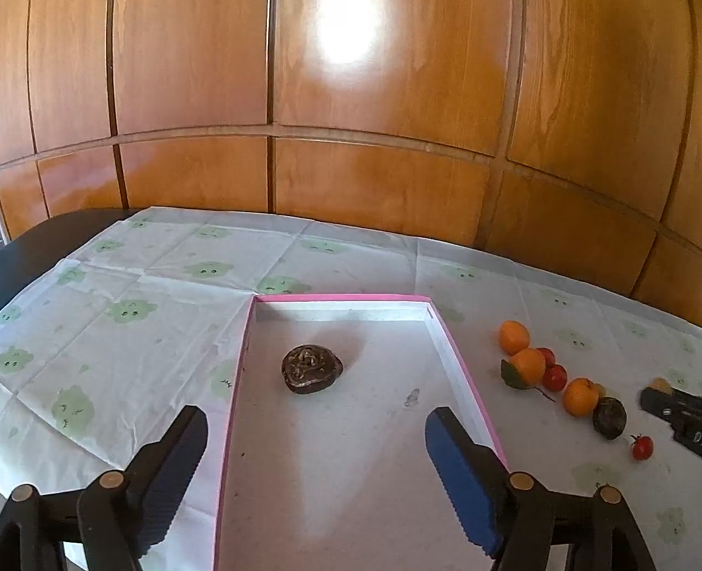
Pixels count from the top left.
camera depth of the spot at pixel (405, 462) = 22.7 centimetres
camera depth of the spot at pixel (486, 149) = 49.7 centimetres
camera depth of the spot at pixel (99, 564) = 3.3 centimetres
camera depth of the spot at pixel (226, 85) = 50.3 centimetres
camera depth of the spot at pixel (186, 473) = 8.1 centimetres
camera depth of the spot at pixel (54, 340) = 28.2 centimetres
the spot at pixel (99, 564) → the spot at pixel (186, 473) length = 4.9 centimetres
